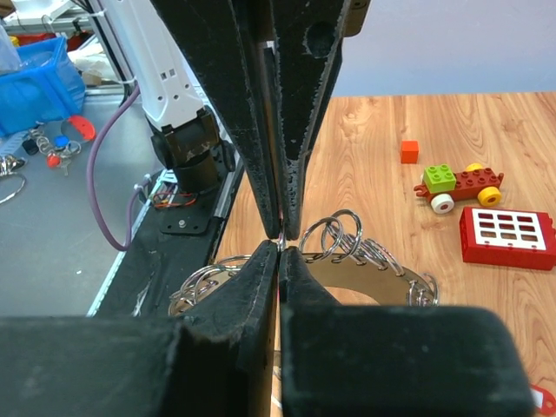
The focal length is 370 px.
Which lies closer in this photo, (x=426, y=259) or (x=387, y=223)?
(x=426, y=259)

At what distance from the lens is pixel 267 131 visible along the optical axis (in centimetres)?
11.3

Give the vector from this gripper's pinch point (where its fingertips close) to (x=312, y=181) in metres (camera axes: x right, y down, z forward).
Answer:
(0.053, -0.059, 0.426)

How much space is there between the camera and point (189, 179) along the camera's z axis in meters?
0.55

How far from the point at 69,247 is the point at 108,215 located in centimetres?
6.9

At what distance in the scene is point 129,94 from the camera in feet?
2.74

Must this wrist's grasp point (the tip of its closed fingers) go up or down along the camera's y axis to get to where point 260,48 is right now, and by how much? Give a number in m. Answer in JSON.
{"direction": "up", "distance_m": 0.059}

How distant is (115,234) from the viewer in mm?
555

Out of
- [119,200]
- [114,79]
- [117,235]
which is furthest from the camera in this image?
[114,79]

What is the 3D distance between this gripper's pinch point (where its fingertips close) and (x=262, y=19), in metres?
0.09

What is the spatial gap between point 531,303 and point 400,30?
1.648 ft

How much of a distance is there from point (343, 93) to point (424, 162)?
26.6cm

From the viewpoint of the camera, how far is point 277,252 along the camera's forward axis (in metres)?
0.14

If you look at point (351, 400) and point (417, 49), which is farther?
point (417, 49)

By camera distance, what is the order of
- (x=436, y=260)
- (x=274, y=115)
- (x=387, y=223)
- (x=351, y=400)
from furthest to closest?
(x=387, y=223) > (x=436, y=260) > (x=274, y=115) > (x=351, y=400)

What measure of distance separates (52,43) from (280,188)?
0.90m

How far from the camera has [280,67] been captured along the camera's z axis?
0.10 meters

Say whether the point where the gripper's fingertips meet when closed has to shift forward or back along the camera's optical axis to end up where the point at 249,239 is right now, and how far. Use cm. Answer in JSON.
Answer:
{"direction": "forward", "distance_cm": 36.7}

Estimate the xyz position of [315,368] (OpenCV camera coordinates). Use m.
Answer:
(0.003, 0.013, 0.031)

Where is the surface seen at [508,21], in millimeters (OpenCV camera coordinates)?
(398, -323, 617)

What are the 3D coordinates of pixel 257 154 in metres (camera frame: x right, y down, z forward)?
(-0.006, -0.017, 0.117)

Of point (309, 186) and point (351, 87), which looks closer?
point (309, 186)

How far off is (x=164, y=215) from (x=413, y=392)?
1.838ft

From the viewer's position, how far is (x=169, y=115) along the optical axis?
454 mm

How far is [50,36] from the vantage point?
3.810 ft

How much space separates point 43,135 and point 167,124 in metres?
0.45

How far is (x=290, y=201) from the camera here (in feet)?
0.43
